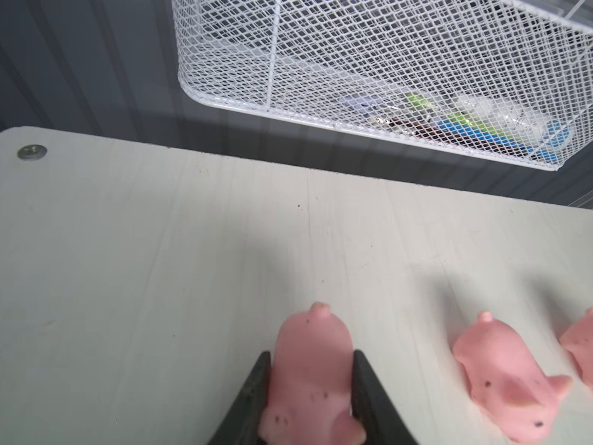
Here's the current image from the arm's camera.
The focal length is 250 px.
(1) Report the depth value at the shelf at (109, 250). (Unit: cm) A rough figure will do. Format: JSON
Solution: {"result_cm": 13}
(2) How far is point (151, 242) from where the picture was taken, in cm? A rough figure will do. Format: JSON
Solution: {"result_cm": 13}
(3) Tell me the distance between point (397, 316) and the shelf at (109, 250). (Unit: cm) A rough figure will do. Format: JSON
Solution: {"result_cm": 15}
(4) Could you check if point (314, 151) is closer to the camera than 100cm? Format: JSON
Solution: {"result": true}
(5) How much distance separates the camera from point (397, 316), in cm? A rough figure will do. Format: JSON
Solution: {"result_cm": 13}
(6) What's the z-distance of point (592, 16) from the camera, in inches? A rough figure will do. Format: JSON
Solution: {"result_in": 9}
